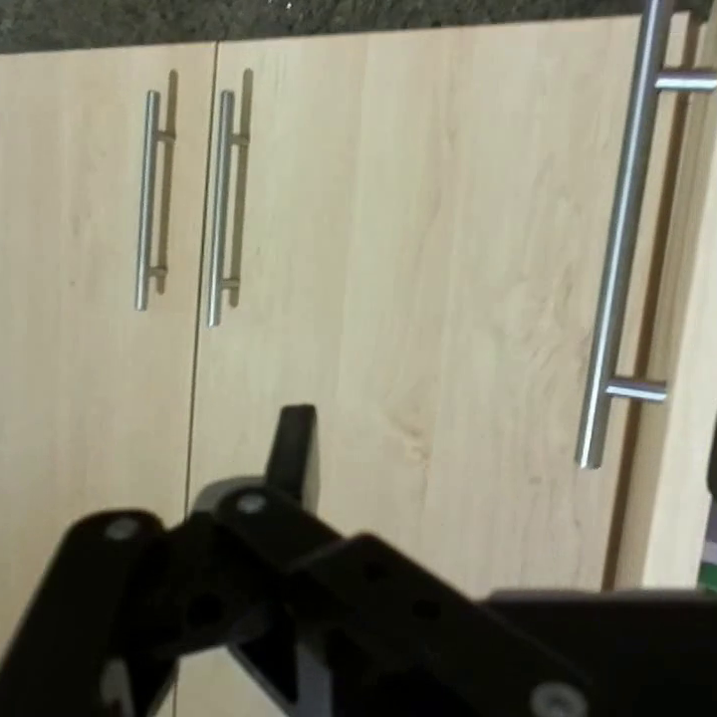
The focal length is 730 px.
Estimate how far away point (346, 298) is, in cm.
60.0
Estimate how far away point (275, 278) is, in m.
0.635
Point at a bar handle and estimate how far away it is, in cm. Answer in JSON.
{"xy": [229, 140], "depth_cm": 63.7}
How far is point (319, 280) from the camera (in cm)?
61.2
